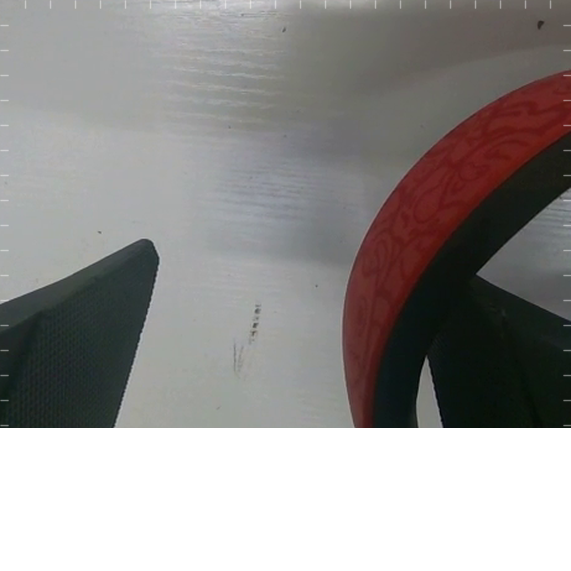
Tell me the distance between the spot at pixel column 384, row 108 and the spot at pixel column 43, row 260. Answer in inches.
around 7.0 inches

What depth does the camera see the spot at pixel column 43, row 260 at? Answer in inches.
around 9.4 inches

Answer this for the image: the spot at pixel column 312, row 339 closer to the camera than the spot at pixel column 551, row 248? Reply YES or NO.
NO

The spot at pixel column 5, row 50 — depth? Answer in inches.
around 7.3 inches

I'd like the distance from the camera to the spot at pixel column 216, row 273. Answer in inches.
around 8.5 inches

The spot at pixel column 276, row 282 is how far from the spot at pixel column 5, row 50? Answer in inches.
around 5.6 inches

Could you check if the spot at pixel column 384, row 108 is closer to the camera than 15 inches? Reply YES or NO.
YES

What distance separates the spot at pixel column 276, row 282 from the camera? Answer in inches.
around 8.3 inches

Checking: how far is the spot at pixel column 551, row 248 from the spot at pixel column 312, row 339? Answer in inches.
around 4.2 inches

